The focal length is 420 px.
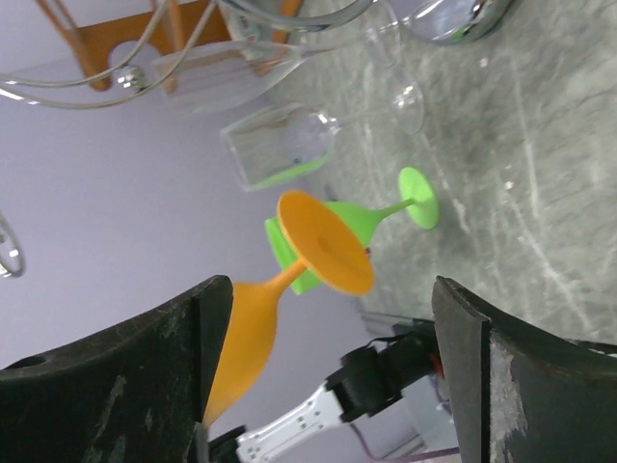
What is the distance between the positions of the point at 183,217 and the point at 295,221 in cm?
68.0

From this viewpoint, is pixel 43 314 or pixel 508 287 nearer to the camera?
pixel 508 287

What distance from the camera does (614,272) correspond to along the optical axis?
25.3cm

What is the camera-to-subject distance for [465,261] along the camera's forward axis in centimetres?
42.3

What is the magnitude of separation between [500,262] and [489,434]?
31.1 centimetres

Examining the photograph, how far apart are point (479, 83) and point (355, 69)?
0.208 metres

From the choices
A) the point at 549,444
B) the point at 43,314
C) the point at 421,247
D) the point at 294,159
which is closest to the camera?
the point at 549,444

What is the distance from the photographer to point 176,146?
2.919 feet

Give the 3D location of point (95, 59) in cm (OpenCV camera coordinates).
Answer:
(-36.3, -29.6, 75.1)

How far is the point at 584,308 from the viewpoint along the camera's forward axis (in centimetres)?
28.9

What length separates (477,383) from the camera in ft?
0.305

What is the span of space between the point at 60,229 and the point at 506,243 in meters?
0.804

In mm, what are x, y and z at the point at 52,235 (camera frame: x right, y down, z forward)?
(-479, 8, 831)

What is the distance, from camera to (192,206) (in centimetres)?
87.8

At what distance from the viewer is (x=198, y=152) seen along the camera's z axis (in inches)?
35.24

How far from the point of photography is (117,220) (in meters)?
0.852

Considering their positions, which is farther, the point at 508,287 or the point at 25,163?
the point at 25,163
